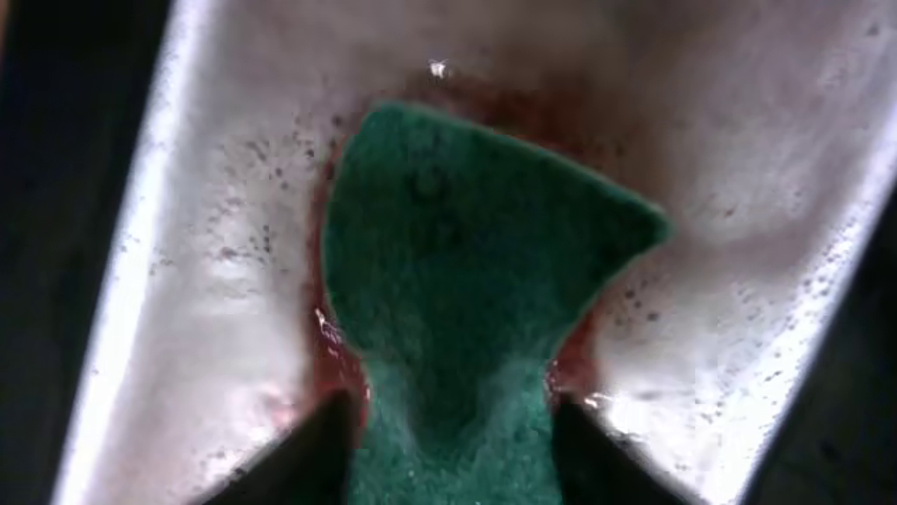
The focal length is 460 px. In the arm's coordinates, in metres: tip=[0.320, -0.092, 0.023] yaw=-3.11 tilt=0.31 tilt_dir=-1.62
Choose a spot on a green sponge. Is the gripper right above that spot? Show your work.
Green sponge: at (464, 281)
Spot straight below the gripper: (448, 414)
Offset right in the picture ≈ 0.003 m
Offset up in the picture ≈ 0.029 m
Picture right, in the arm's axes = (cos(yaw), sin(yaw)) = (cos(-3.11), sin(-3.11)) = (-1.000, -0.032)
Picture up, in the arm's axes = (-sin(yaw), cos(yaw)) = (0.032, -1.000)
Move = offset right * picture right + offset up * picture up = 0.003 * (-1.000, -0.032) + 0.029 * (0.032, -1.000) = (-0.002, -0.029) m
Target = tip + move = (0.320, -0.092) + (-0.002, -0.029) = (0.318, -0.121) m
Distance to move = sqrt((-0.002)^2 + (-0.029)^2) = 0.029 m
Lined up (within 0.02 m)? 0.029 >= 0.02, so no
